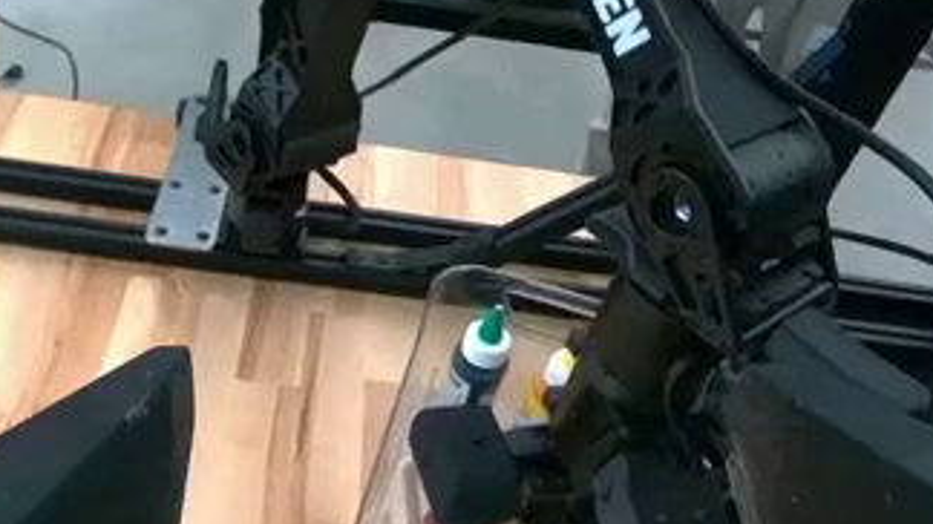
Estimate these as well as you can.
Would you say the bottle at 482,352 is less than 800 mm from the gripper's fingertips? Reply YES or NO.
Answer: YES.
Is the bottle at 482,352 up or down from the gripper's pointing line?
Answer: Down.
